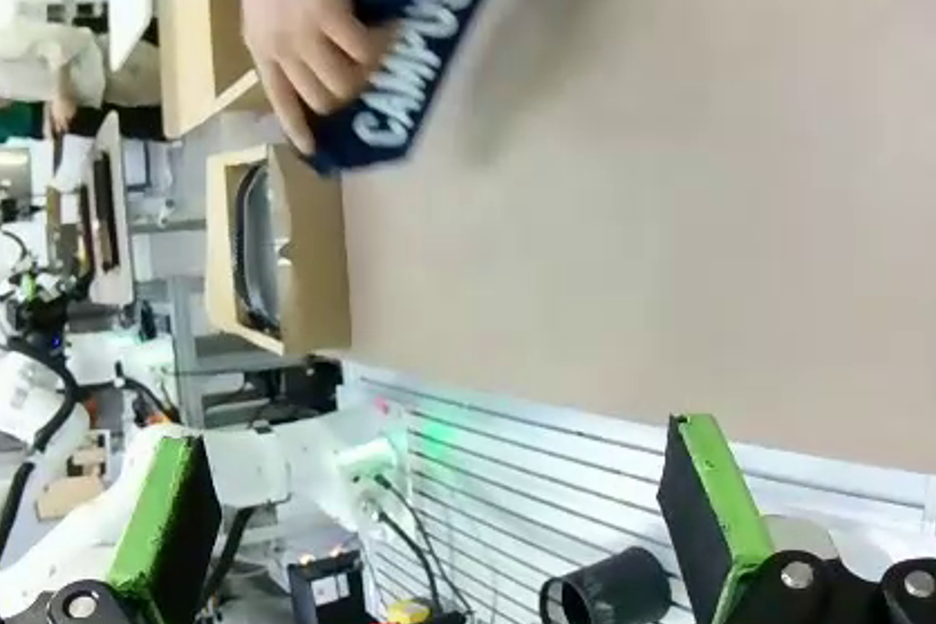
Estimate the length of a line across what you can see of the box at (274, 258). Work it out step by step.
True size ≈ 24.3 cm
Endpoints: (269, 145), (279, 351)
Size in the image = √((279 - 269)² + (351 - 145)²) = 206 px
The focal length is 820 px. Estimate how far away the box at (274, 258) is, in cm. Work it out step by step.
Depth = focal length × true size / size in the image = 820 × 24.3 / 206 = 96.7 cm
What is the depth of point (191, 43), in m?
1.134
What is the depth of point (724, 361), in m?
0.462
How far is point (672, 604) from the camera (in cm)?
69.0
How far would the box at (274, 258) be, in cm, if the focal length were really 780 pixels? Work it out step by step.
Depth = focal length × true size / size in the image = 780 × 24.3 / 206 = 92.0 cm
